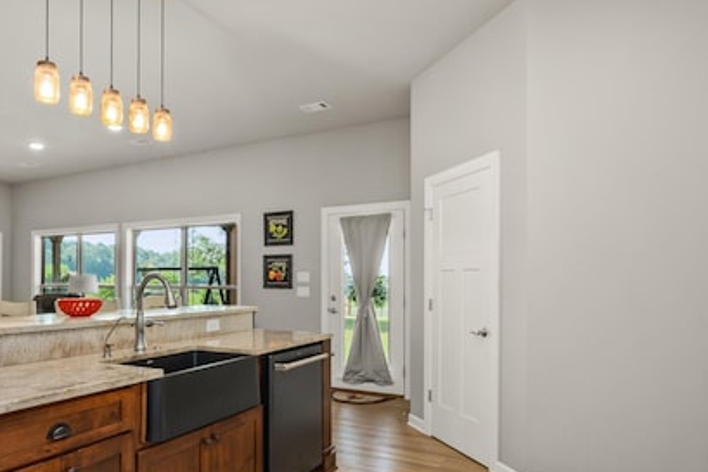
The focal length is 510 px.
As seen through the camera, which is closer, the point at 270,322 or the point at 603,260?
the point at 603,260

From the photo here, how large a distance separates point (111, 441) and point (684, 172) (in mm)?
2958

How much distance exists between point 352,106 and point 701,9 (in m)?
2.79

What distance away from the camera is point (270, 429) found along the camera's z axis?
255cm

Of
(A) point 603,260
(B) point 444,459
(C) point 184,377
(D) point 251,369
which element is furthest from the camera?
(B) point 444,459

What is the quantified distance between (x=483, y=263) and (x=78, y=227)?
6.19 metres

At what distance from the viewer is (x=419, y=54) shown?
402cm

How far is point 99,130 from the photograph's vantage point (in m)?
5.46

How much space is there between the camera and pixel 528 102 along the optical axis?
3.15 meters

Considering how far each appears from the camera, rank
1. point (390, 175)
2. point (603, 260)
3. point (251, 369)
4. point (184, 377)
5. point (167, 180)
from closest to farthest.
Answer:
point (184, 377)
point (251, 369)
point (603, 260)
point (390, 175)
point (167, 180)

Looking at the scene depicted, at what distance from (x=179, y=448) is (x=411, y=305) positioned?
112 inches

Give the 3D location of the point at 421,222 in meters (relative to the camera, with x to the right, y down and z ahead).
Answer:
(0.54, -0.10, 4.36)

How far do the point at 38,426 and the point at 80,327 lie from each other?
2.86 feet

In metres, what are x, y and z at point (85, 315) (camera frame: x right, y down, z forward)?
(-1.36, 0.40, 2.41)

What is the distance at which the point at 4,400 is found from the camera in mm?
1372

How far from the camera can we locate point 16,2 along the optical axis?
9.75ft

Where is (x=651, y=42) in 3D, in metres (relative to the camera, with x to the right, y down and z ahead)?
(1.52, -0.99, 2.95)

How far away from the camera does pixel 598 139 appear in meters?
2.97

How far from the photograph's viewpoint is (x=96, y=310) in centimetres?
245

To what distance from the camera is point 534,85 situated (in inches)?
124

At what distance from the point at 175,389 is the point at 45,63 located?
1.55 metres

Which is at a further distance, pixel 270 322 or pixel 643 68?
pixel 270 322

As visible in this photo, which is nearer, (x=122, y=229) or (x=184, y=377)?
(x=184, y=377)
